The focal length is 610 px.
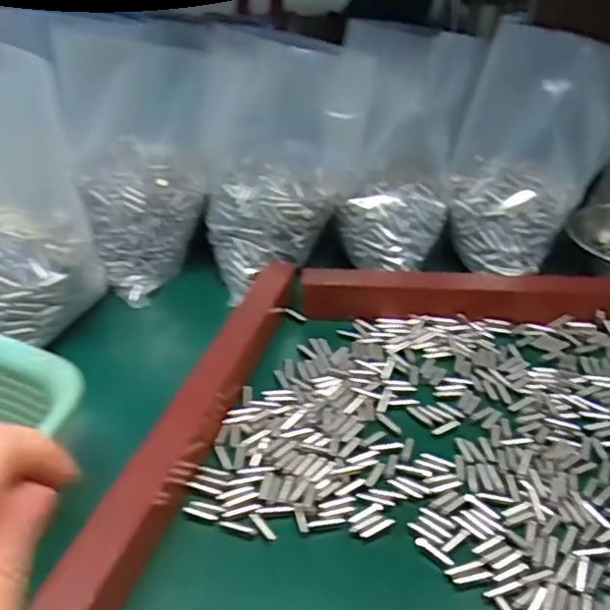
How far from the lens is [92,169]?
1.806 ft

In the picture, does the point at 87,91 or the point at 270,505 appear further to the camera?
the point at 87,91

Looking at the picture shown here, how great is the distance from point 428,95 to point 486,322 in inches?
7.82

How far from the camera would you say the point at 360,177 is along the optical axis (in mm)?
552

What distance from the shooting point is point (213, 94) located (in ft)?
1.791

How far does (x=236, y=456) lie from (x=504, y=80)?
1.220 feet

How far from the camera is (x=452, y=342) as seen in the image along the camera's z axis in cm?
49.7

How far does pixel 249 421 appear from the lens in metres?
0.420

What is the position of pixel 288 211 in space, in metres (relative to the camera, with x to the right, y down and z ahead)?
(-0.015, -0.084, 0.549)

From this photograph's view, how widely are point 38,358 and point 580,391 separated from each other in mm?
377

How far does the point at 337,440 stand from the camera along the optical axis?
411 mm

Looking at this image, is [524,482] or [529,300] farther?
[529,300]

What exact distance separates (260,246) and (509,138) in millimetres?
237

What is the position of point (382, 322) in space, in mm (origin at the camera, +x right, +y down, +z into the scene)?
(67, 15, 523)

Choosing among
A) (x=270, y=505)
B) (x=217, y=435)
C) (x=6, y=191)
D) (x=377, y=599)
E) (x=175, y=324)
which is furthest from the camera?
(x=175, y=324)

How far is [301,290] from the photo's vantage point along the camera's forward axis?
1.748 ft

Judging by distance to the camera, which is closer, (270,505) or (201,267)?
(270,505)

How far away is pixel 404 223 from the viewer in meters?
0.549

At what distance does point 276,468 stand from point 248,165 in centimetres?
30.4

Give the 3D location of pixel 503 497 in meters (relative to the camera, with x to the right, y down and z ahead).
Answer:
(0.122, 0.118, 0.374)

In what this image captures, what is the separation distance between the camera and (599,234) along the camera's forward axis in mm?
597

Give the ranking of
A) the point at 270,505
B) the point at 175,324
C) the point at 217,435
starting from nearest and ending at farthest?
the point at 270,505 < the point at 217,435 < the point at 175,324

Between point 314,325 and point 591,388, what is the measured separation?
0.728ft
